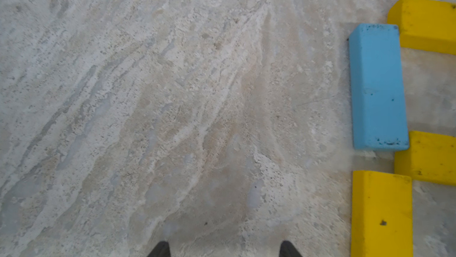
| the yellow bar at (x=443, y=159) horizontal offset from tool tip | 14.2 cm right |
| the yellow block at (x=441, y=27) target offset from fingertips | 15.6 cm right / 8.9 cm up / 10.0 cm forward |
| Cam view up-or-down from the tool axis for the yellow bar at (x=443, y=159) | up |
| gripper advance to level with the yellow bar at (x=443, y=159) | 4.7 cm |
